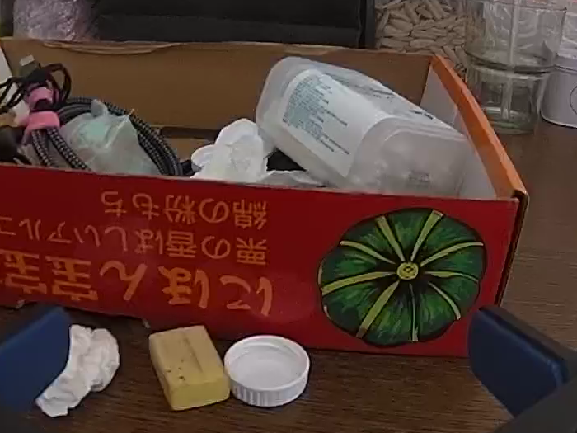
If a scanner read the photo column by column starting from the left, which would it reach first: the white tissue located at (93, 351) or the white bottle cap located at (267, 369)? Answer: the white tissue
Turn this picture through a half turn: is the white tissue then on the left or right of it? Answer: right
